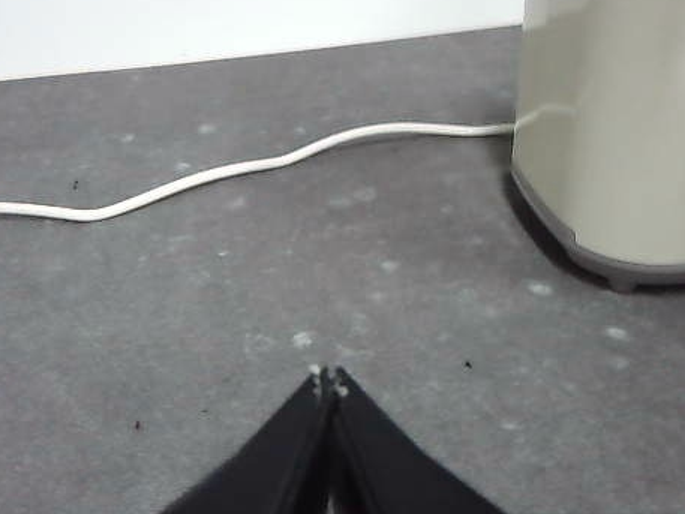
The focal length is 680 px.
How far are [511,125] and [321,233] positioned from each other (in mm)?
195

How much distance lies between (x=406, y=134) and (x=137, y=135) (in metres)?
0.219

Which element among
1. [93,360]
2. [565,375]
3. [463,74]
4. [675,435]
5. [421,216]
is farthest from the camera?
[463,74]

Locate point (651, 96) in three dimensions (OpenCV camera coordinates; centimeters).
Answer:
(12.7, -6.6, 28.4)

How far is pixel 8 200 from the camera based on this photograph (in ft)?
1.540

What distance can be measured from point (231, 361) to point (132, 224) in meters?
0.158

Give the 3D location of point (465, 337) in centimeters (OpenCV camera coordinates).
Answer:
(5.8, 3.8, 32.1)

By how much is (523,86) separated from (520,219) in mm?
78

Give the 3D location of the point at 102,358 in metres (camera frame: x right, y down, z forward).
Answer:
(-0.115, 0.049, 0.324)

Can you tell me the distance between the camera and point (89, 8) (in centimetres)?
67.6

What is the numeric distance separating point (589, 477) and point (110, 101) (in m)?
0.534

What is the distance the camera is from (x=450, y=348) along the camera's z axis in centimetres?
31.5

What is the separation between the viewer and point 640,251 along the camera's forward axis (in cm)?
32.1

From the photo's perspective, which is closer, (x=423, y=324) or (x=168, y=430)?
(x=168, y=430)

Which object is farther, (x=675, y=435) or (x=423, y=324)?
(x=423, y=324)

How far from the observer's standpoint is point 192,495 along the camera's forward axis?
8.6 centimetres

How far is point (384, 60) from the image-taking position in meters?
0.676

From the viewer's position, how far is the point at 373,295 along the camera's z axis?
0.352 metres

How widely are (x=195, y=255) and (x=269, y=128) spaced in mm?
189

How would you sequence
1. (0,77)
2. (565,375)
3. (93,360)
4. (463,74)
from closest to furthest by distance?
(565,375), (93,360), (463,74), (0,77)

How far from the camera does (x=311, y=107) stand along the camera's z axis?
586 mm

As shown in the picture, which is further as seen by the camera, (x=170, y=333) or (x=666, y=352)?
(x=170, y=333)

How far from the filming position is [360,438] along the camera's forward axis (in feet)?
0.331
